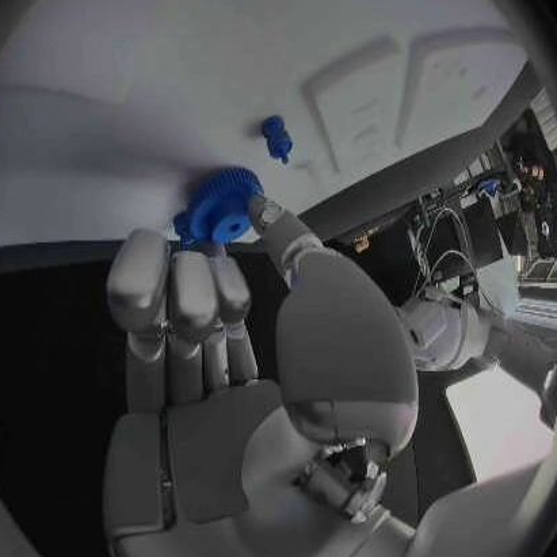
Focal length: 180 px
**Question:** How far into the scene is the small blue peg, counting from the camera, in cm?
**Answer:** 8 cm

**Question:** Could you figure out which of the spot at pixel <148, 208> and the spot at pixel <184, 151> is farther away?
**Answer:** the spot at pixel <148, 208>

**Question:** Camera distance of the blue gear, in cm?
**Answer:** 11 cm

